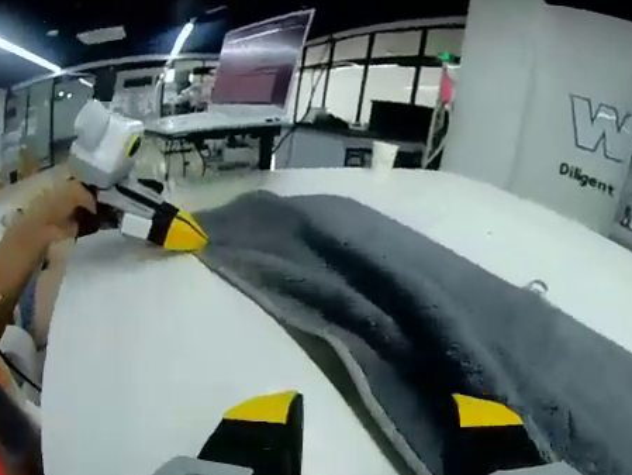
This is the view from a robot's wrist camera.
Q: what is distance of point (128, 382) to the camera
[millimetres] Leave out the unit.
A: 147
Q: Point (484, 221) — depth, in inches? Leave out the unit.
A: 20.4
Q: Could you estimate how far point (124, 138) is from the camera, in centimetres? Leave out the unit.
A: 23.8
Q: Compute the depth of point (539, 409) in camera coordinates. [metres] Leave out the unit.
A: 0.130
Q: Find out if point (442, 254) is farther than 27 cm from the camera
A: Yes
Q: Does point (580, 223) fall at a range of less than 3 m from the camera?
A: Yes
